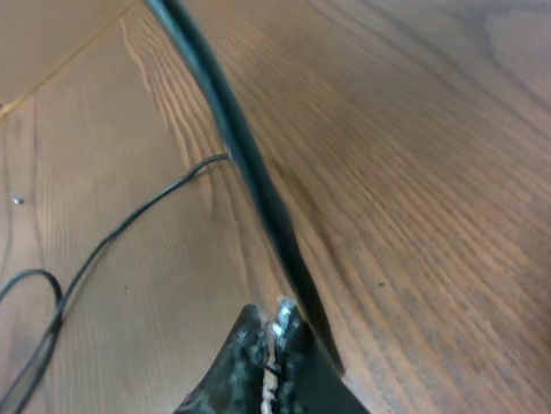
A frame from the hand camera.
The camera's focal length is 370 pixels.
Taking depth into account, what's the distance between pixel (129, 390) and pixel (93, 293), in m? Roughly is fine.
approx 0.10 m
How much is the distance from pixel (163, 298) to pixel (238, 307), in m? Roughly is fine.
The distance is about 0.07 m.
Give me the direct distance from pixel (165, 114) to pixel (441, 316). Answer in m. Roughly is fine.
Around 0.33 m, point to point.
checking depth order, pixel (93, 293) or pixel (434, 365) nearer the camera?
That's pixel (434, 365).
